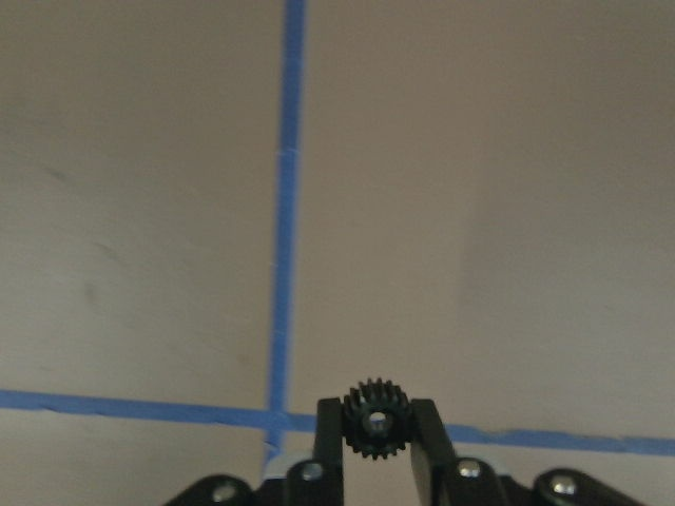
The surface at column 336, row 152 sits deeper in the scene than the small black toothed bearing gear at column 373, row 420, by 10.4 centimetres.
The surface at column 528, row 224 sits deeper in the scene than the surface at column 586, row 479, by 14.7 centimetres.
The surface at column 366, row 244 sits 25.2 centimetres from the camera.
